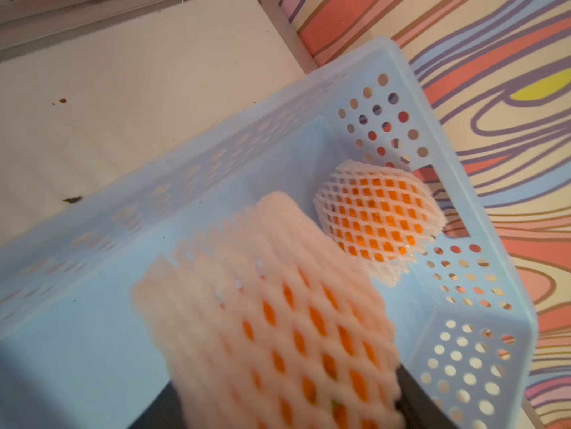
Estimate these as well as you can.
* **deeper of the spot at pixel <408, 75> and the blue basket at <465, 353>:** the blue basket at <465, 353>
